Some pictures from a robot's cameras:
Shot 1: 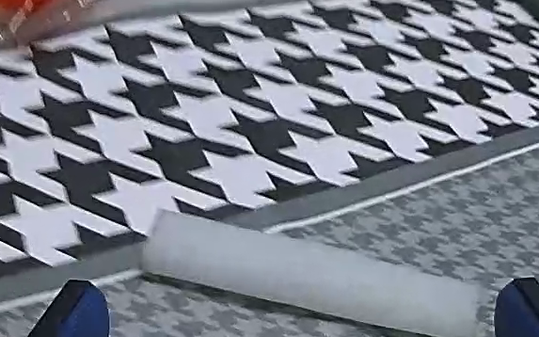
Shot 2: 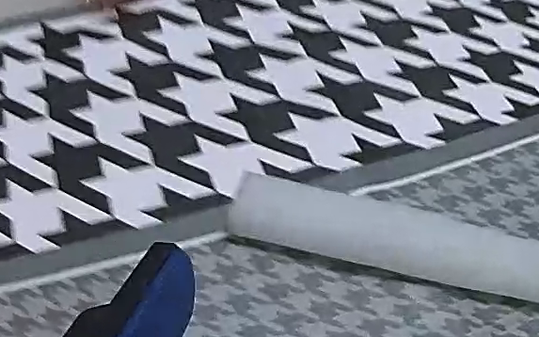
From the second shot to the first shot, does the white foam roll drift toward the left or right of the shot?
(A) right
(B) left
(B) left
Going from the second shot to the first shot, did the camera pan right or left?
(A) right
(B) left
(A) right
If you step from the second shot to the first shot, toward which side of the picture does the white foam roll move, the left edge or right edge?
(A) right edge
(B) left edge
(B) left edge
